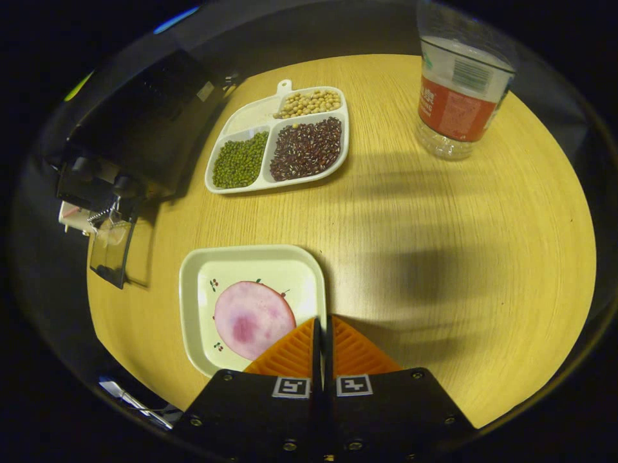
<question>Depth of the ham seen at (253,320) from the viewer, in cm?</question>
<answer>The camera is 15.0 cm from the ham seen at (253,320).</answer>
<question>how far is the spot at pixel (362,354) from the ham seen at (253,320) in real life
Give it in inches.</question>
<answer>Roughly 3.8 in in a straight line.</answer>
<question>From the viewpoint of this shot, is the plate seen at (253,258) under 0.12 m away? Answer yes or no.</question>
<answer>no</answer>
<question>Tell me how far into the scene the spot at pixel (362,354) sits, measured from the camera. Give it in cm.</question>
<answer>Looks like 8.7 cm.</answer>
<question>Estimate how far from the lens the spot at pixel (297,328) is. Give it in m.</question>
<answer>Its depth is about 0.120 m.</answer>
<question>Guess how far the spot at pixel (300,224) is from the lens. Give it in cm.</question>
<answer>About 16.8 cm from the camera.</answer>
